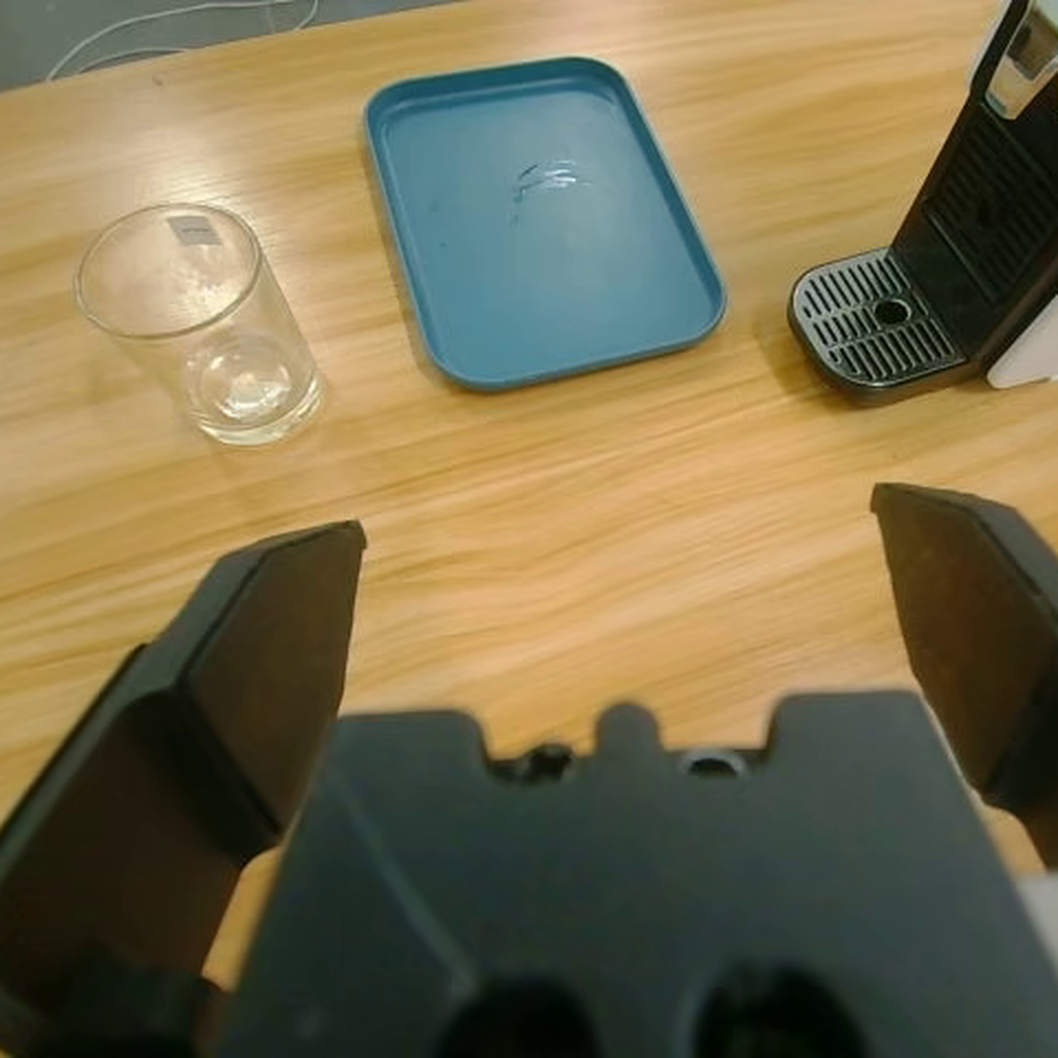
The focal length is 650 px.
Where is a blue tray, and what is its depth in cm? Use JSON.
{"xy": [556, 258], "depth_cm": 37.9}
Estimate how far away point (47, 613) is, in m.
0.291
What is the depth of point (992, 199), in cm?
29.5
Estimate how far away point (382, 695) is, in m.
0.288
